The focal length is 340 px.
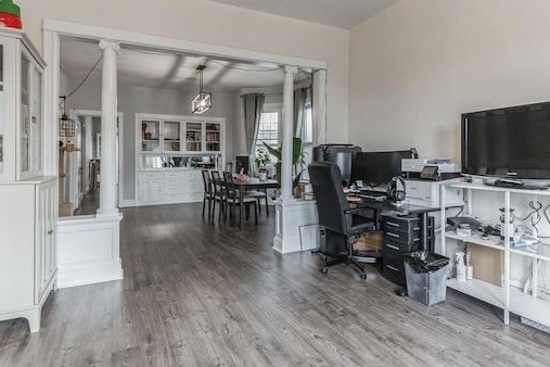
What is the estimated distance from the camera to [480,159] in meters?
2.84

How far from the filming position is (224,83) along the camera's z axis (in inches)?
308

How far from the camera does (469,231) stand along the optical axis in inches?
112

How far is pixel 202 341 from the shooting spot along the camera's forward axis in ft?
7.53

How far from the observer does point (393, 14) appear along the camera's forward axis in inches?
157

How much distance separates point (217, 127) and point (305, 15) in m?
5.21

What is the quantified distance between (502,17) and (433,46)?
28.7 inches

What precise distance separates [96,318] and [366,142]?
3550 mm

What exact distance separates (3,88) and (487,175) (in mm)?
3627

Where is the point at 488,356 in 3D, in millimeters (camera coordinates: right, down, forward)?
(1283, 1035, 2064)

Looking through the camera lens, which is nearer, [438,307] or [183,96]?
[438,307]

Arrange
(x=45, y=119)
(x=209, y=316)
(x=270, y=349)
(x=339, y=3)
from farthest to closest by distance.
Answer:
(x=339, y=3)
(x=45, y=119)
(x=209, y=316)
(x=270, y=349)

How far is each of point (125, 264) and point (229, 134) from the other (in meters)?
5.77

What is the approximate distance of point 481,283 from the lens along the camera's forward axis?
299cm

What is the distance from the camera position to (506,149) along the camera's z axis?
263 cm

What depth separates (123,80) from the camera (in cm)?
757

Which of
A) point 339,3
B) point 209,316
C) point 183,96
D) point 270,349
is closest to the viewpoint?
point 270,349

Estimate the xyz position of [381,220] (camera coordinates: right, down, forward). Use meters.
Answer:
(1.15, 0.40, 3.68)

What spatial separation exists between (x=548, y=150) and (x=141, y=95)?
7969 mm

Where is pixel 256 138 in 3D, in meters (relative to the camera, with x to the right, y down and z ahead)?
(-0.47, -1.16, 8.71)

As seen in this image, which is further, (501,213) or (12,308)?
(501,213)

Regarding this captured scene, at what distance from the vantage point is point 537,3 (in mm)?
2579

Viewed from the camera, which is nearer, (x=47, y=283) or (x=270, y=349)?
(x=270, y=349)
